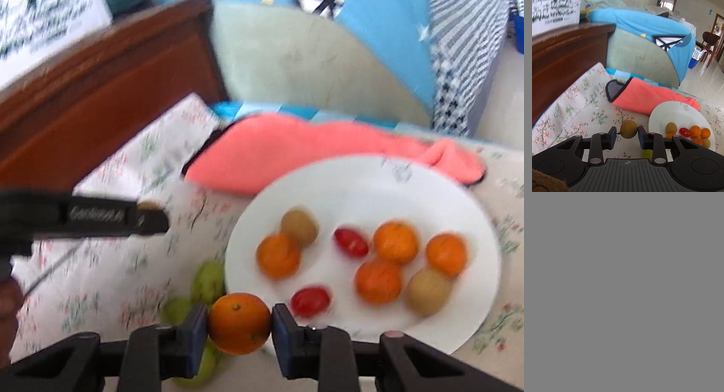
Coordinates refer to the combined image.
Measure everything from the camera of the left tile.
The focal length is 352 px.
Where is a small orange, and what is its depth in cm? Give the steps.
Position in the image: (238, 323)
Endpoints: (239, 293), (239, 355)
Size in the image = 355 - 293 = 62 px
Physical size: about 2.4 cm
Depth = focal length * physical size / size in the image = 352 * 2.4 / 62 = 13.6 cm
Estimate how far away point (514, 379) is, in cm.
15.0
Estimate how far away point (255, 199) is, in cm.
30.3
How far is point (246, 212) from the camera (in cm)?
29.5
